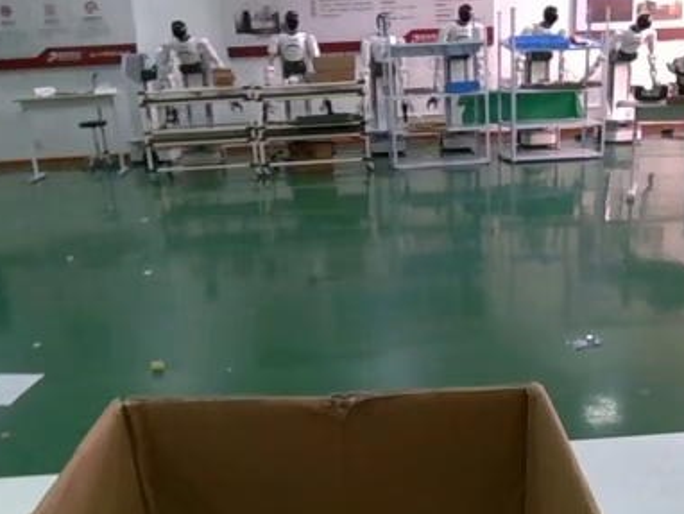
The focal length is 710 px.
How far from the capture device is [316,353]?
2.84 metres

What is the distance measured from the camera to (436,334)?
115.68 inches

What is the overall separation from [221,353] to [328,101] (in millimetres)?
3826

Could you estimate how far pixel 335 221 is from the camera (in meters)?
4.78

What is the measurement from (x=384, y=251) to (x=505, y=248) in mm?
698

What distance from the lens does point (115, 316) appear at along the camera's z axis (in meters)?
3.38

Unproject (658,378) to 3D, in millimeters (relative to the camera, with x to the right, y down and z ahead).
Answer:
(1135, 437, 2435)

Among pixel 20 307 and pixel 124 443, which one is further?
pixel 20 307

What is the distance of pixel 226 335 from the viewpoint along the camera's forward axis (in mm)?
3063

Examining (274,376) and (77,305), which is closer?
(274,376)

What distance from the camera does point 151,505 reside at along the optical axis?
421 millimetres

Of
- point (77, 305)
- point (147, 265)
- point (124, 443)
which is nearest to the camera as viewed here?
point (124, 443)

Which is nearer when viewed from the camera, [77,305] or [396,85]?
[77,305]

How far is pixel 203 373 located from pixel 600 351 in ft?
5.07

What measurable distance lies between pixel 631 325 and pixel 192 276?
2241mm

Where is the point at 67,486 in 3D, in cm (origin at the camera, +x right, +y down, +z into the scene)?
(-13.2, 11.0, 33.8)

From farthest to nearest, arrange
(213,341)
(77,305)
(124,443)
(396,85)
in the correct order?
(396,85), (77,305), (213,341), (124,443)

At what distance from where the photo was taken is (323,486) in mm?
410

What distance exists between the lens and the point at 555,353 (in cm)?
269.4

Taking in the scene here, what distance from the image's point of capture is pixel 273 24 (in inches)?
258.15

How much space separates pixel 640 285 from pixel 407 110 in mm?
3603

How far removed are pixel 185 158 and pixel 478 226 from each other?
3190mm

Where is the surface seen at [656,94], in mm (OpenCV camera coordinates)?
(1974, -1023, 4350)
